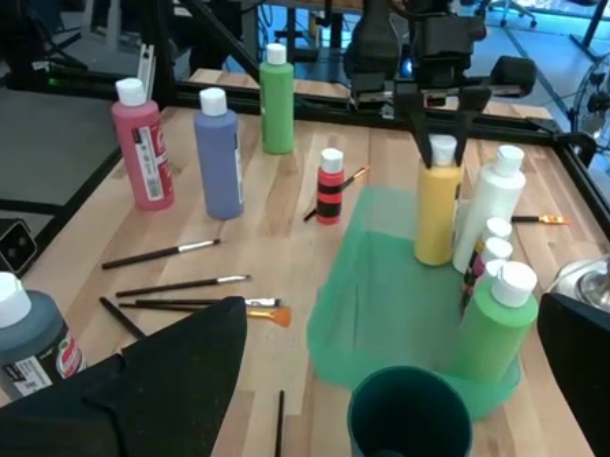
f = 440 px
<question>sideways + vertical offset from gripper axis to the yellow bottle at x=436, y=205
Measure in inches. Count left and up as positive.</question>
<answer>(-3, -3)</answer>
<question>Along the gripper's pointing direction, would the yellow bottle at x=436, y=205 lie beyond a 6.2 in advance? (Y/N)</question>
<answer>Y</answer>
